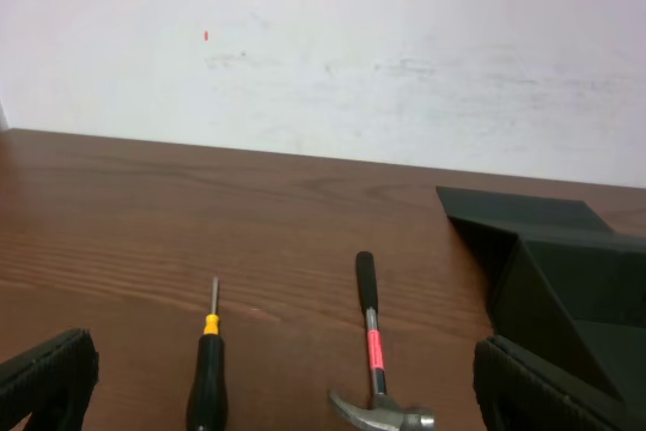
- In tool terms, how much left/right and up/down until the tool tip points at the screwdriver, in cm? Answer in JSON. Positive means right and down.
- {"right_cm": -4.9, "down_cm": 13.9}
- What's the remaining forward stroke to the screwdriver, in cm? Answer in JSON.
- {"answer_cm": 9.1}
